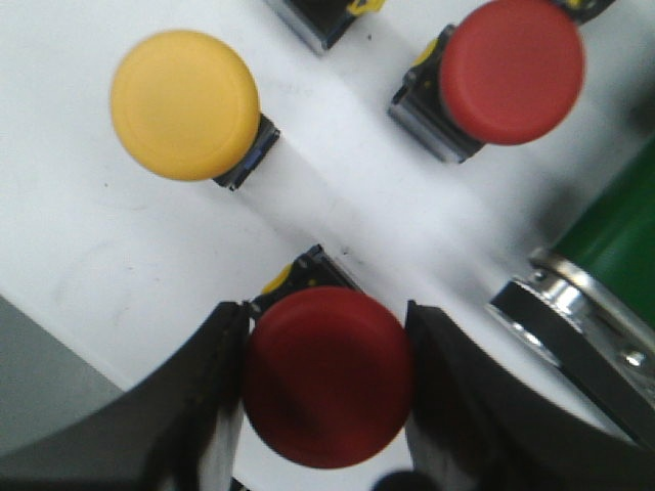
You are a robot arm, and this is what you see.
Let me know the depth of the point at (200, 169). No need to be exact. Approx. 13 cm
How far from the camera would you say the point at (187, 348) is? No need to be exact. Approx. 10 cm
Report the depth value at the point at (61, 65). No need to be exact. Approx. 20 cm
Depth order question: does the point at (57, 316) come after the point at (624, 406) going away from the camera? Yes
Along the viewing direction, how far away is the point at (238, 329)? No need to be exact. Approx. 11 cm
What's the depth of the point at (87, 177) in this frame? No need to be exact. Approx. 20 cm
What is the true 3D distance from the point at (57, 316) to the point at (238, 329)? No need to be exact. Approx. 13 cm
